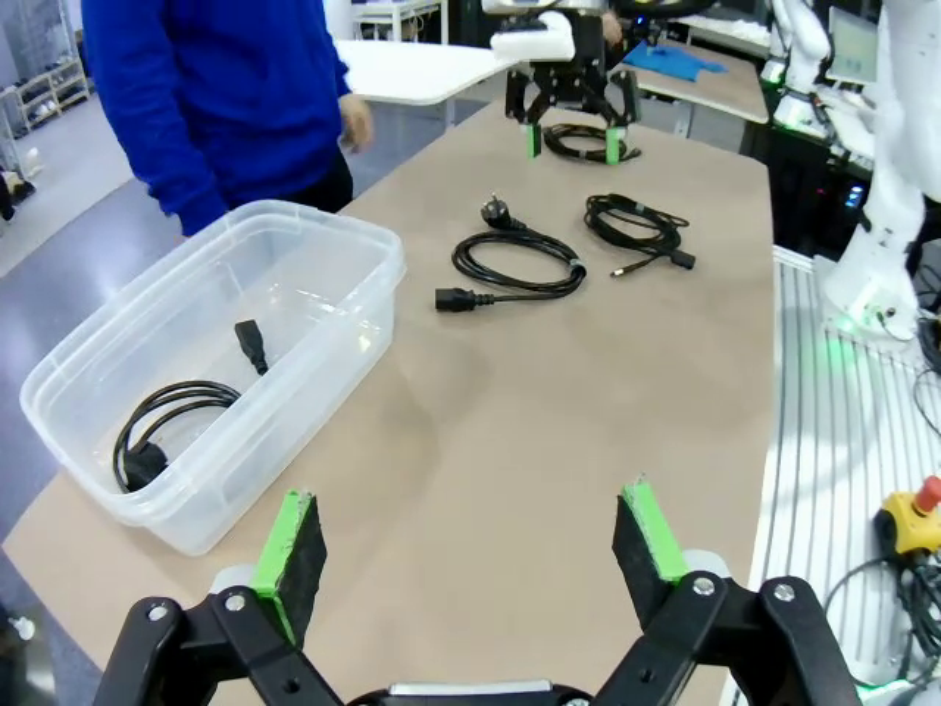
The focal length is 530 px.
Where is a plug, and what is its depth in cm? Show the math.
Pixel: (456, 300)
Endpoints: (435, 300), (494, 300)
Size in pixels = 494 - 435 = 59 px
Real size ≈ 6.4 cm
Depth = focal length · real size / size in pixels = 530 · 6.4 / 59 = 57.5 cm
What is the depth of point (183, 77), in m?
0.596
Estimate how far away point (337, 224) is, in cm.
48.4
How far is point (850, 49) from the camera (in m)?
1.792
